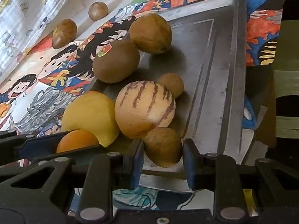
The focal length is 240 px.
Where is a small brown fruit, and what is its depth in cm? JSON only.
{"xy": [162, 146], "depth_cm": 13.4}
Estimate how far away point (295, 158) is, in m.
0.719
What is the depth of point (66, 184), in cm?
7.4
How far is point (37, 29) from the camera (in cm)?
49.2
